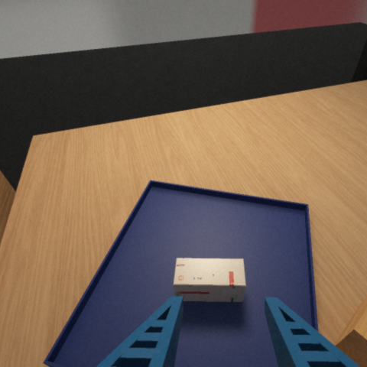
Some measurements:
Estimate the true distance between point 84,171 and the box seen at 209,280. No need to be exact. around 0.34 m
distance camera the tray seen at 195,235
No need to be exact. around 0.37 m
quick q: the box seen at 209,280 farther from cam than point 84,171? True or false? false
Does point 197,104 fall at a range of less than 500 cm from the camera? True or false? true
